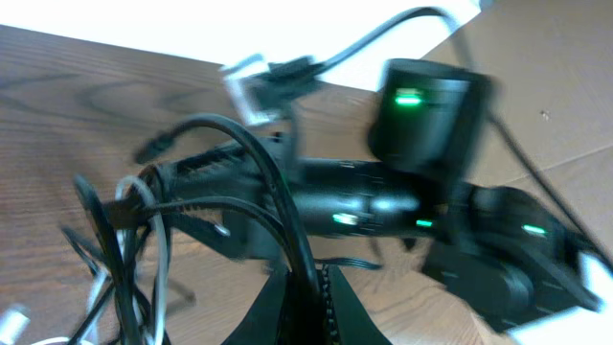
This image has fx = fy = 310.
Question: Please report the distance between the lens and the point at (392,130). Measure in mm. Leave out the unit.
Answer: 181

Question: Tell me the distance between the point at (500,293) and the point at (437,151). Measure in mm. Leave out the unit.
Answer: 84

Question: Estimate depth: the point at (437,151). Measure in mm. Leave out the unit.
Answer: 180

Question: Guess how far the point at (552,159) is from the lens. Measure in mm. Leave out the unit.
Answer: 694

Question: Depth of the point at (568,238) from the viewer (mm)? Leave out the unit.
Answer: 197

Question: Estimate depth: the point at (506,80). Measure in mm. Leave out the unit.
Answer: 744

